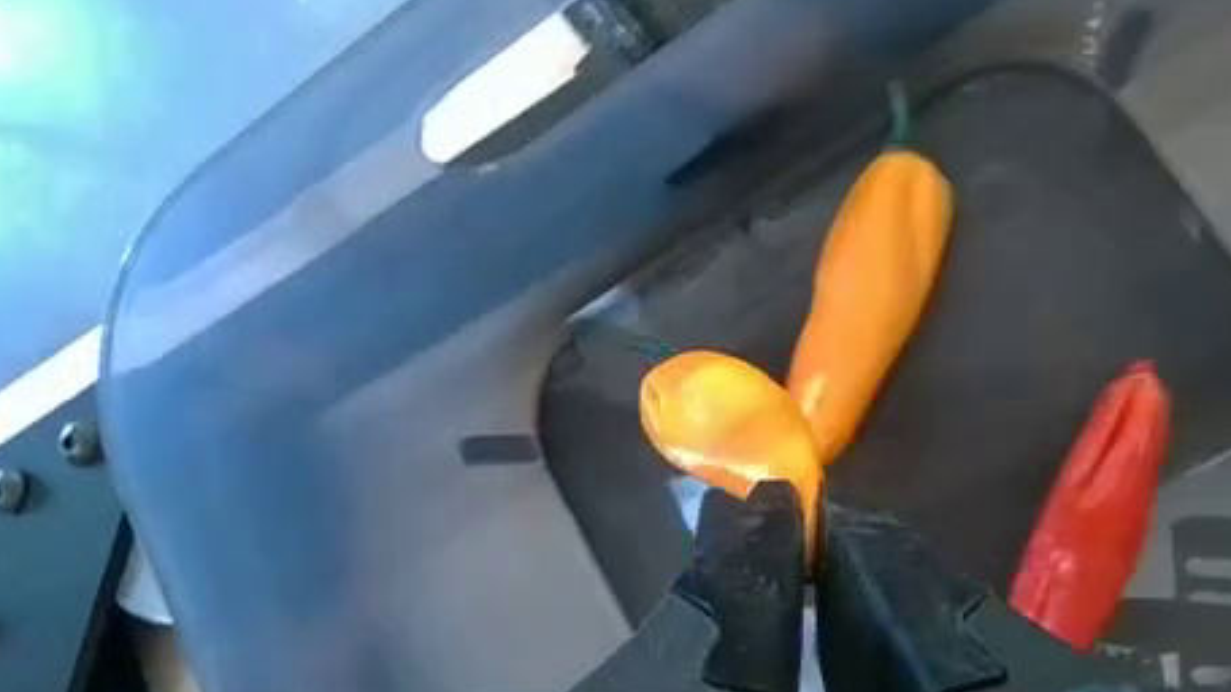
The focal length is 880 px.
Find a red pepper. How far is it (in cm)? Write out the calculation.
Position in the image: (1091, 504)
Edges: (1056, 479), (1147, 520)
Apparent size = √((1147 − 1056)² + (520 − 479)²) = 100 px
Real size ≈ 1.4 cm
Distance = focal length × real size ÷ apparent size = 880 × 1.4 ÷ 100 = 12.3 cm
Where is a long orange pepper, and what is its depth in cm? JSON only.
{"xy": [867, 301], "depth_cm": 14.5}
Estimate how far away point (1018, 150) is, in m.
0.151
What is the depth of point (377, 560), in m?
0.172
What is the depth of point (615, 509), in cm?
16.3
